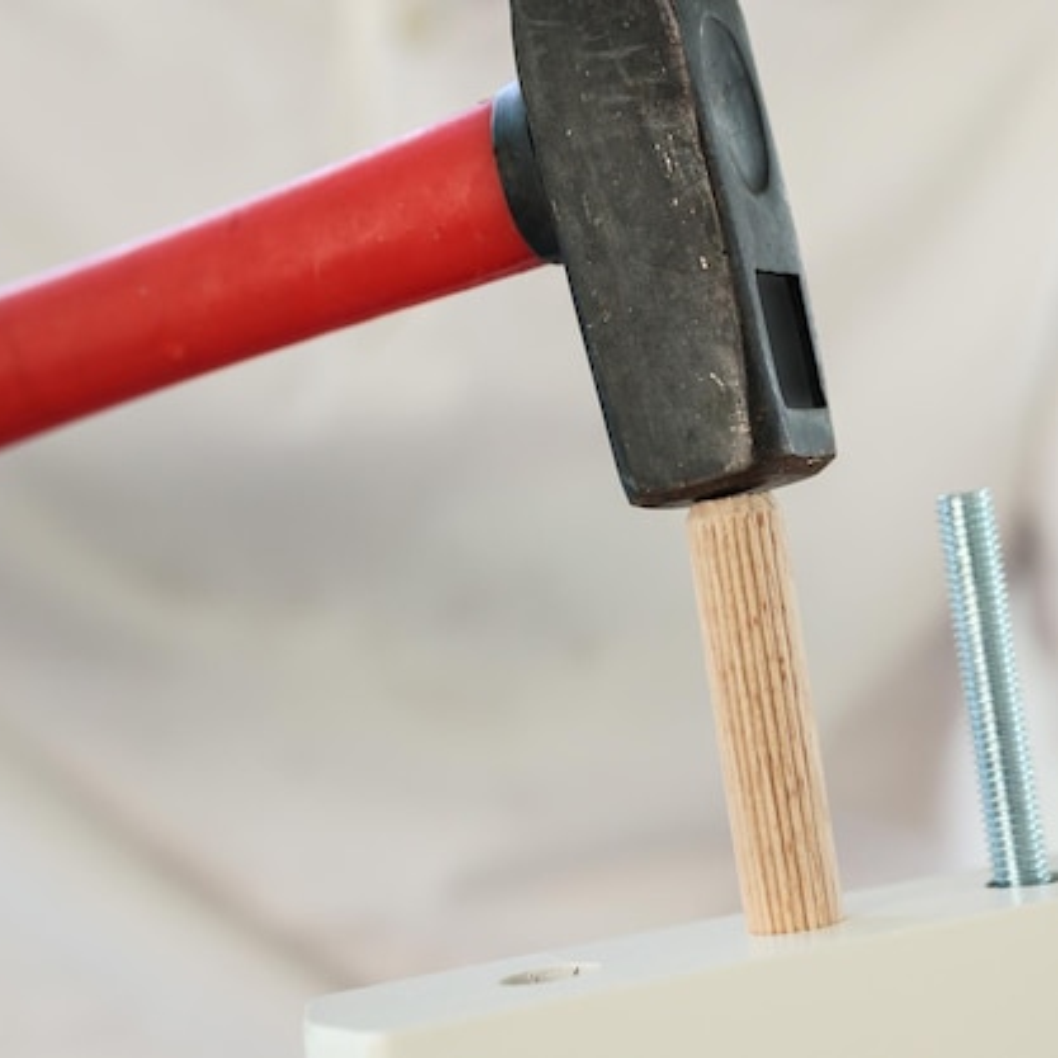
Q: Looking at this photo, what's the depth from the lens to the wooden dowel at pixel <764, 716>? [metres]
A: 0.287 m
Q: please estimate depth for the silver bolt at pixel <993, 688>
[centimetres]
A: 29.4 cm
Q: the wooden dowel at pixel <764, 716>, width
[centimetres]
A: 1.0 cm
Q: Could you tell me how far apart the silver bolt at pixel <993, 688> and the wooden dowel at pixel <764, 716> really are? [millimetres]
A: 26 mm
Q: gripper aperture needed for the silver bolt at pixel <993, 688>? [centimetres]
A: 0.5 cm
